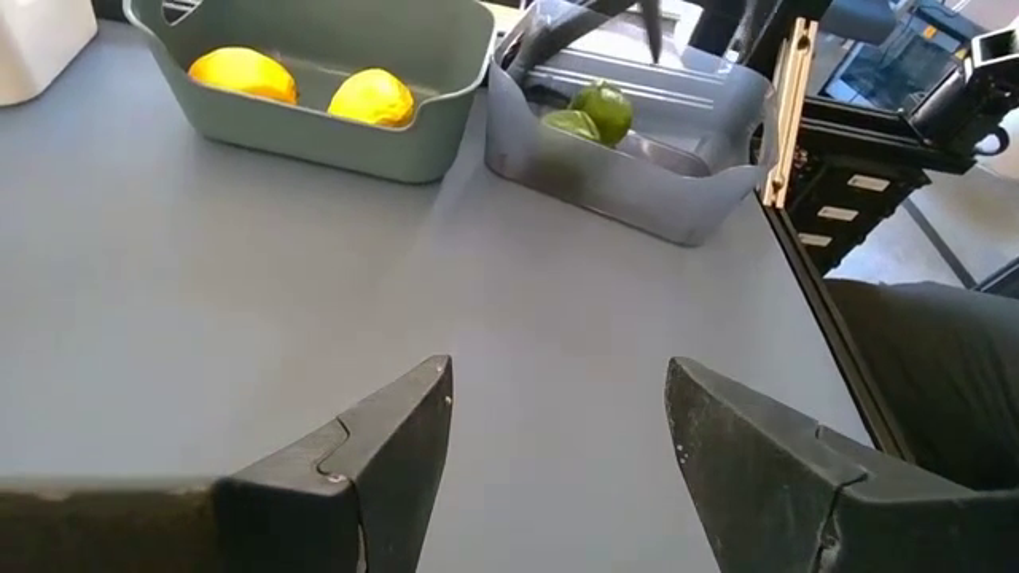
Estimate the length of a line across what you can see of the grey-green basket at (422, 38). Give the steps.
Actual size ≈ 18.2 cm
Edge pixels: (172, 91), (473, 91)
Size in the image = 473 - 172 = 301 px
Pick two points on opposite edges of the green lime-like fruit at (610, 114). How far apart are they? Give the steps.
Actual size ≈ 4.8 cm
Edge pixels: (584, 87), (627, 132)
Size in the image = √((627 - 584)² + (132 - 87)²) = 62 px
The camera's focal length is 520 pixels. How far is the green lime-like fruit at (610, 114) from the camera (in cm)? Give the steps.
Distance from the camera = focal length · actual size / size in the image = 520 · 4.8 / 62 = 40.3 cm
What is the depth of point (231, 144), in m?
0.342
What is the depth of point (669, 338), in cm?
31.7
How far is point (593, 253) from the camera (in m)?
0.349
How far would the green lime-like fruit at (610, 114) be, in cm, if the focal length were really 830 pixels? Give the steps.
Distance from the camera = focal length · actual size / size in the image = 830 · 4.8 / 62 = 64.3 cm
